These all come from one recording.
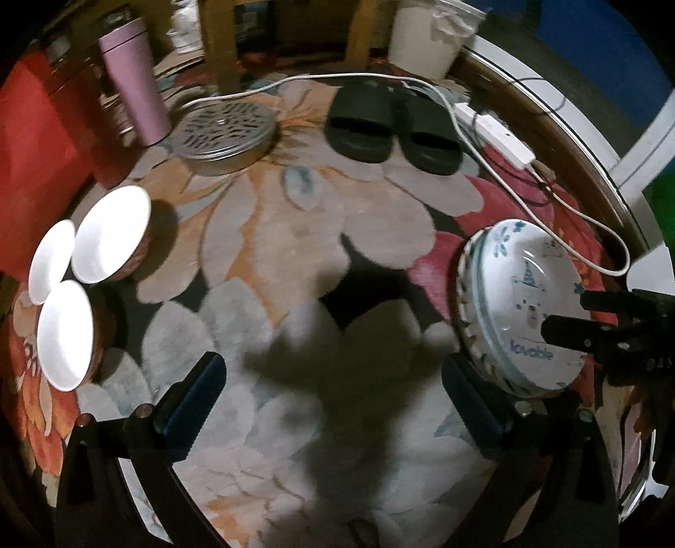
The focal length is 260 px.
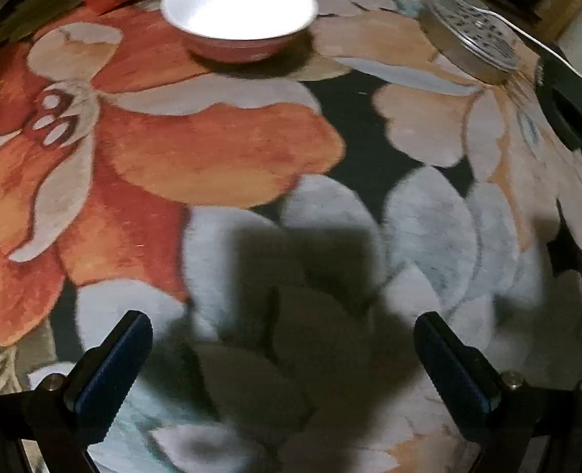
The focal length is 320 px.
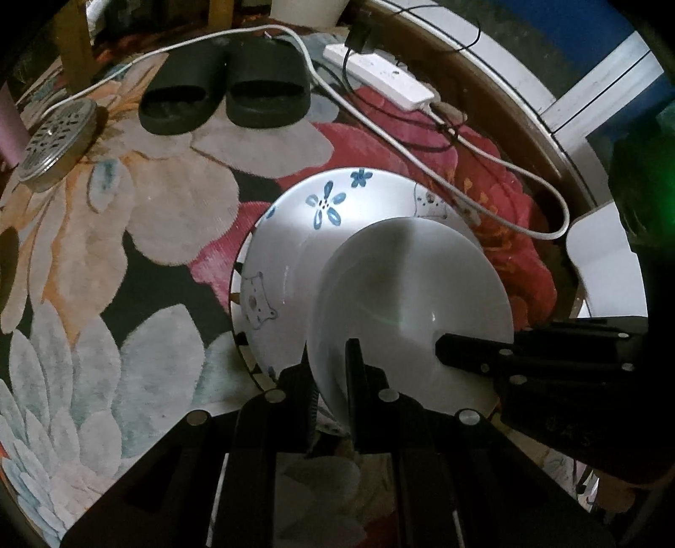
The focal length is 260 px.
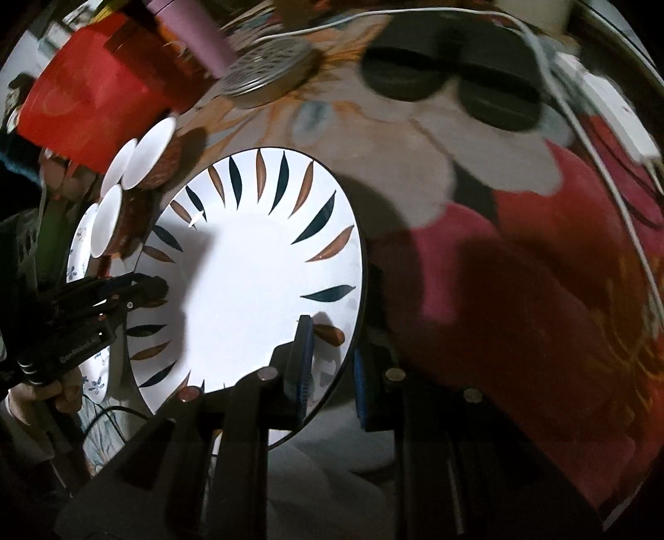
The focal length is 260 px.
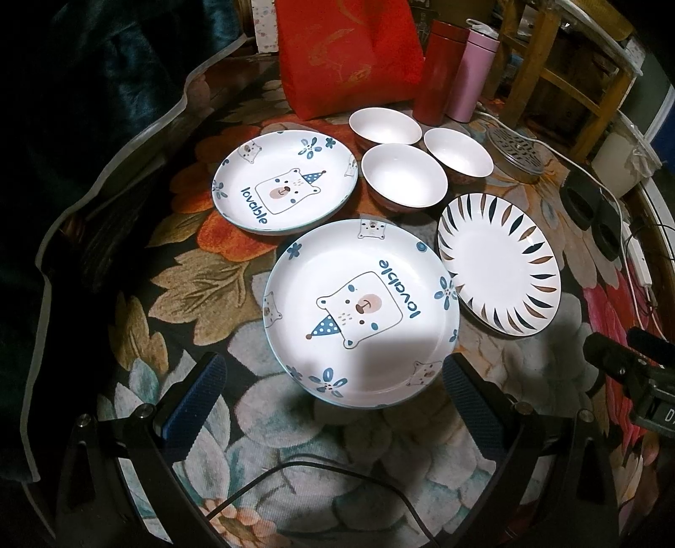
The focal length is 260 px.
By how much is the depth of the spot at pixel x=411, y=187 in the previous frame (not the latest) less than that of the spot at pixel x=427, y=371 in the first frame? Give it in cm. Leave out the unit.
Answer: 3.7
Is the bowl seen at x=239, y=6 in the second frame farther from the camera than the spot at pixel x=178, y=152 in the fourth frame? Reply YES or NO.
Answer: NO
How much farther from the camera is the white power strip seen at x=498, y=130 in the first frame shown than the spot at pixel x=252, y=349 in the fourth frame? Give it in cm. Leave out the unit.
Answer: 22.1
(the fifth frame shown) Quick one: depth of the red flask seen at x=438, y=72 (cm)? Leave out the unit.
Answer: 31.2
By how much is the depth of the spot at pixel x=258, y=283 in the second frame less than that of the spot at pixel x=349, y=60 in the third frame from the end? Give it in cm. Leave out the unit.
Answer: 11.5
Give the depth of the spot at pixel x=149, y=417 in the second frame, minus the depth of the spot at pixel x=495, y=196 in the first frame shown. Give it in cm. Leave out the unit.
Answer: -18.4
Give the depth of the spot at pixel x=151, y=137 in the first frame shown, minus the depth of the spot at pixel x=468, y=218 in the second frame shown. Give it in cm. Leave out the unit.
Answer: 6.7
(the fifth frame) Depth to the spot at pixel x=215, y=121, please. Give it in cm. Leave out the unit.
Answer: 40.5
